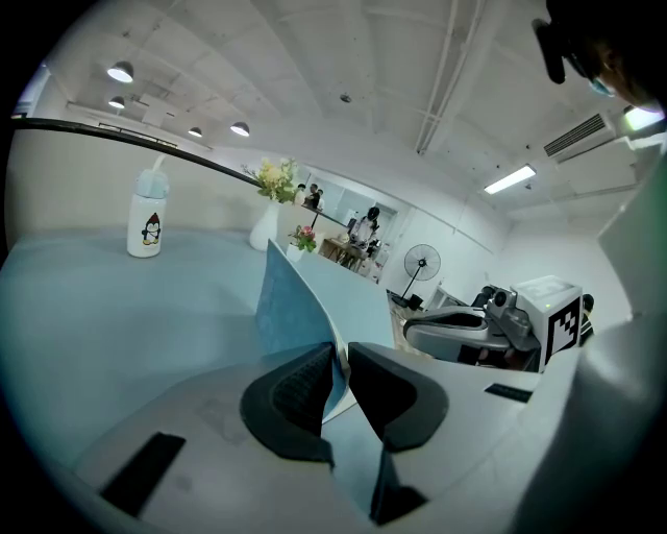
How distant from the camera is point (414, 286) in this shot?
3481mm

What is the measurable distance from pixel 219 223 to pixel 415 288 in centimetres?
380.0

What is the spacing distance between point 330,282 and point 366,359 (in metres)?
0.522

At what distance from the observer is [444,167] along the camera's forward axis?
2.941 metres

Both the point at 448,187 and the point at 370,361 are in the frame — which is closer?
the point at 370,361

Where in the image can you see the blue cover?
(296, 304)

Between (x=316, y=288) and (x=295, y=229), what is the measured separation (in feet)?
2.873

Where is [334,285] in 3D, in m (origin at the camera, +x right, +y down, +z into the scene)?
(-0.012, 0.073, 0.597)

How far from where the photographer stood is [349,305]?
1.619 ft

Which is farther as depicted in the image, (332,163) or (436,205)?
(332,163)

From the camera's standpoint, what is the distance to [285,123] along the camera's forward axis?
344.9 cm

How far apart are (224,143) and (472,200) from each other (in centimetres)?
767.5

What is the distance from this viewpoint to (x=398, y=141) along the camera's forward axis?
3.066 meters

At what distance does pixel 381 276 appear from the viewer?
366.7cm

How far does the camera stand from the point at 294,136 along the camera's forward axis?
350.1cm

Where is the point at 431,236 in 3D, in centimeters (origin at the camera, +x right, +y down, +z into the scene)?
(218.4, -68.9, 327.9)

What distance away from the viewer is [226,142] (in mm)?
3894

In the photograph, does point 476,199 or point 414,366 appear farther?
point 476,199
